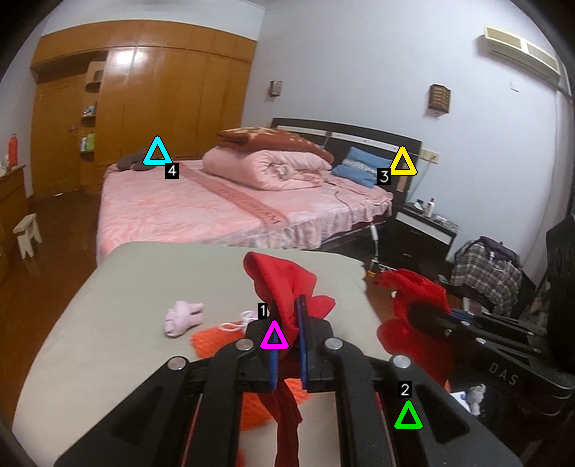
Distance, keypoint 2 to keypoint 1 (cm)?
6.1 centimetres.

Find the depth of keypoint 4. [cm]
246.8 centimetres.

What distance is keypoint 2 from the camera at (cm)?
4.1 centimetres.

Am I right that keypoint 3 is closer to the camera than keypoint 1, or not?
No.

